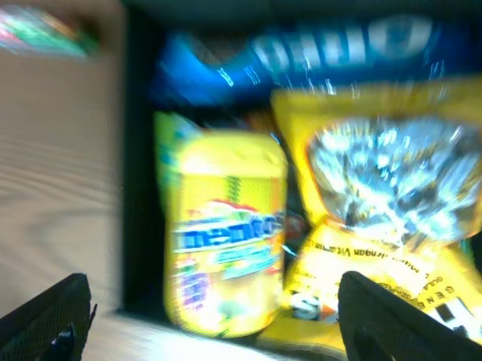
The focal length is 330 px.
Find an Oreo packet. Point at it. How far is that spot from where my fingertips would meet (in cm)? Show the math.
Where the fingertips would meet: at (209, 298), depth ≈ 9.5 cm
Oreo packet: at (220, 69), depth ≈ 18.9 cm
Forward = object depth − fingertip depth = 18.9 − 9.5 = 9.4 cm
Right of the fingertips ≈ 0.6 cm
Down from the fingertips ≈ -9.8 cm
Distance = √(forward² + right² + down²) = √(9.4² + 0.6² + (-9.8)²) = 13.6 cm
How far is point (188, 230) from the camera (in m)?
0.153
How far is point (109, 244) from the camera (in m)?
0.282
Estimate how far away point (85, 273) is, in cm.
29.4
